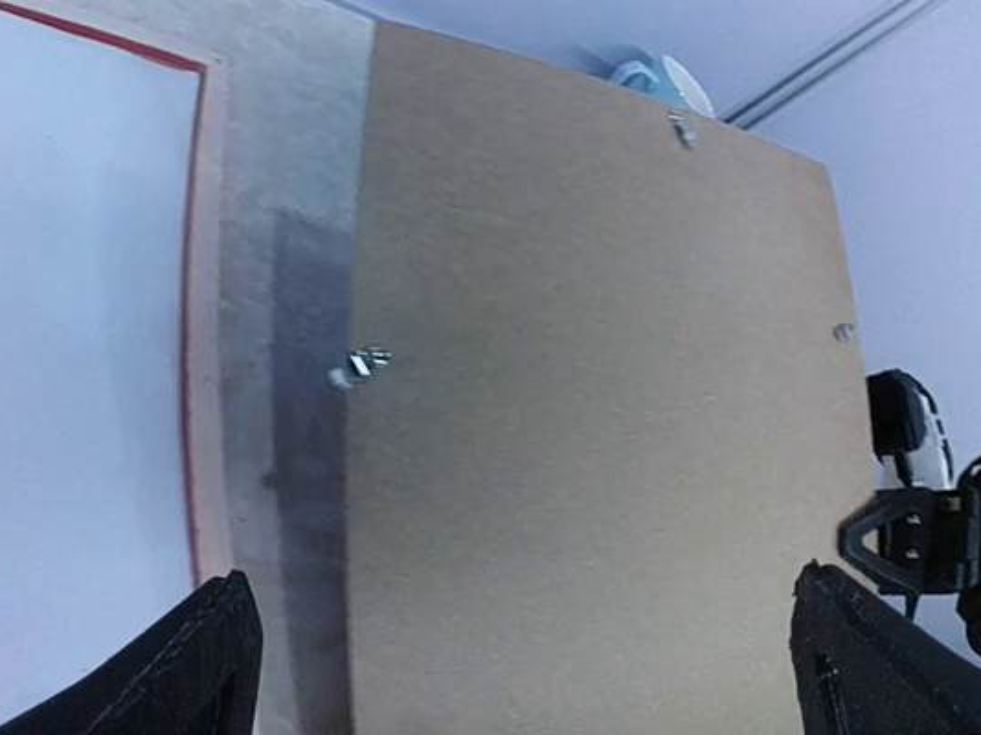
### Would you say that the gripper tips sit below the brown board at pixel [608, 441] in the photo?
Yes.

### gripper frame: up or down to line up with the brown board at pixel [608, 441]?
Down.

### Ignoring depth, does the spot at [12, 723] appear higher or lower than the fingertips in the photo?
Lower.

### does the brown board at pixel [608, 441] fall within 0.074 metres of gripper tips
No.

